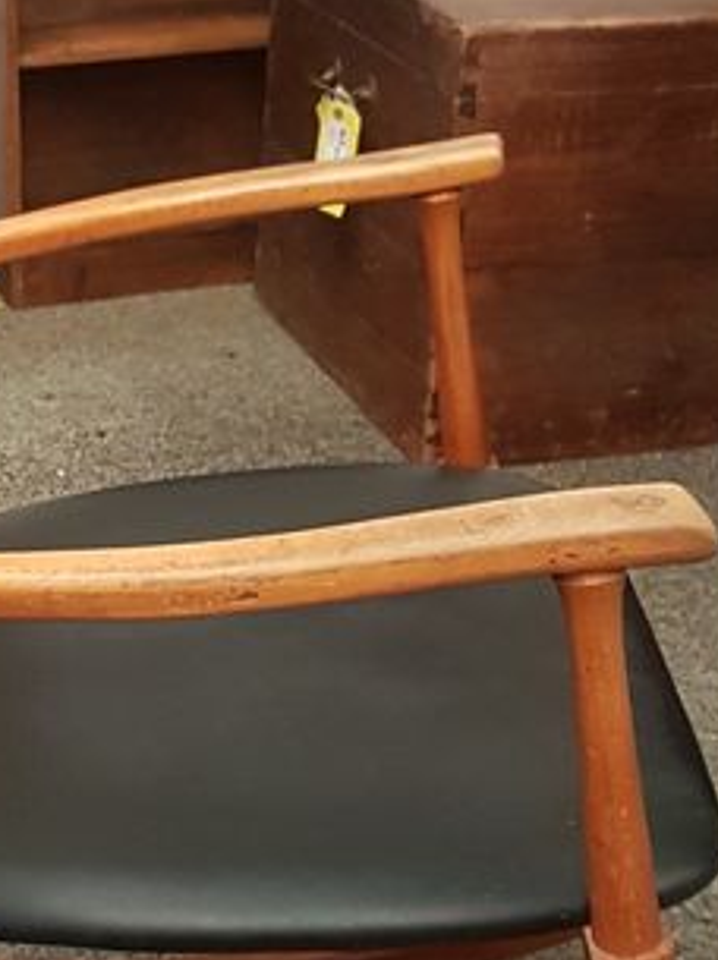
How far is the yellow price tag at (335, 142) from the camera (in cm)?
231.8
